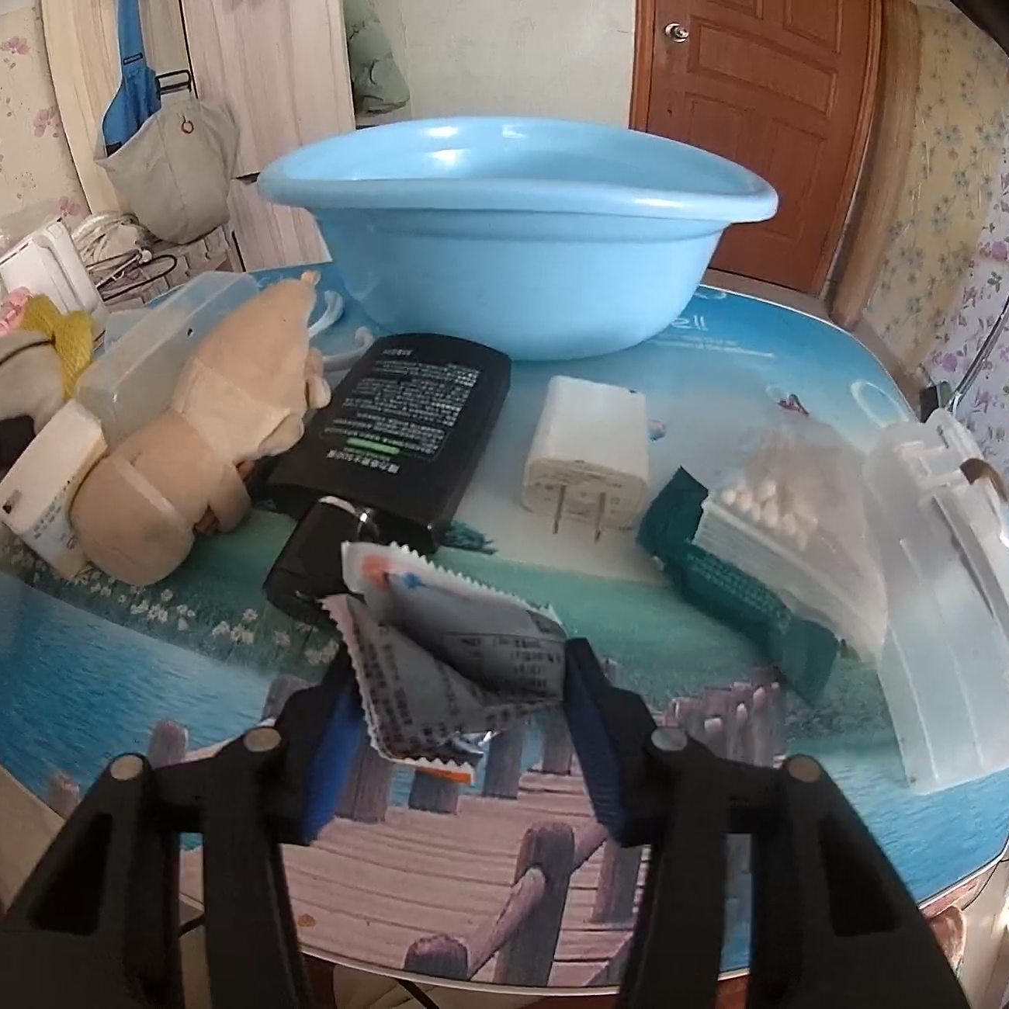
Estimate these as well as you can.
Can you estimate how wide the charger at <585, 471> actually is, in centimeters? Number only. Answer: 3.6
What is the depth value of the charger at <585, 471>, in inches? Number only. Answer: 5.3
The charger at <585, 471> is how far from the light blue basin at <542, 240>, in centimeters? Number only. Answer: 7.6
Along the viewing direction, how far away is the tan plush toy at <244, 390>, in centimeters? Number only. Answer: 13.4
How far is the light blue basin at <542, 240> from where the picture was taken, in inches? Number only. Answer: 5.2
